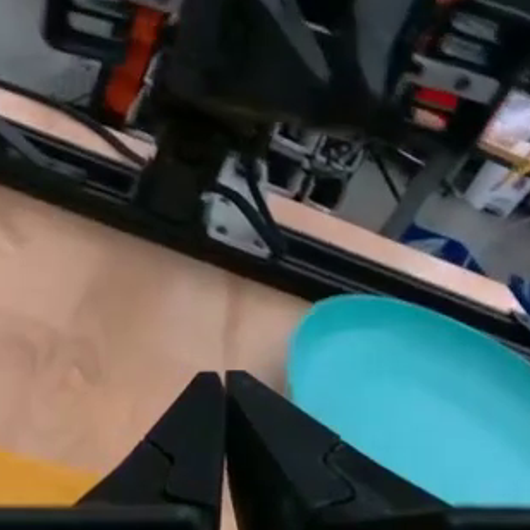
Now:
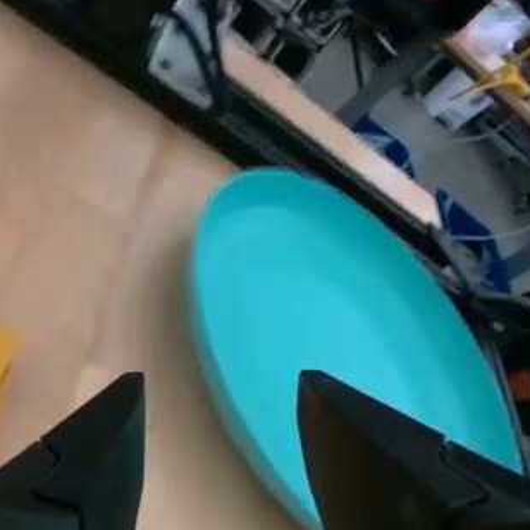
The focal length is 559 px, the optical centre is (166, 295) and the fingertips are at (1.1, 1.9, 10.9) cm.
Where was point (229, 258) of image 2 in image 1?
[325, 385]
